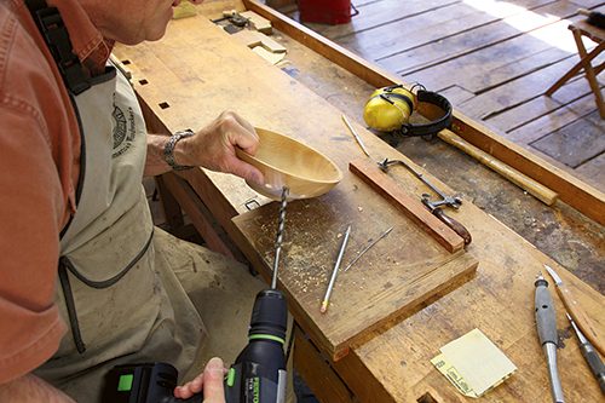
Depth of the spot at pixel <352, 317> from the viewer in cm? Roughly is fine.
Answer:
73 cm.
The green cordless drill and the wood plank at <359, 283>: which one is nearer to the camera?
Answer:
The green cordless drill.
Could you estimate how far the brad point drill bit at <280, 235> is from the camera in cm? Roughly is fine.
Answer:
82 cm.
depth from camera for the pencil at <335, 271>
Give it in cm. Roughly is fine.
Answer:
78 cm.
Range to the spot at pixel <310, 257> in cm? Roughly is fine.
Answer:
81 cm.
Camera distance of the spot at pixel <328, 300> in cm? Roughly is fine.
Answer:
75 cm.
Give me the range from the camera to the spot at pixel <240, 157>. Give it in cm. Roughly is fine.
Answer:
87 cm.
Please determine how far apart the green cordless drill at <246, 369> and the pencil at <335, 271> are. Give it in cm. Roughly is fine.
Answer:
19 cm.
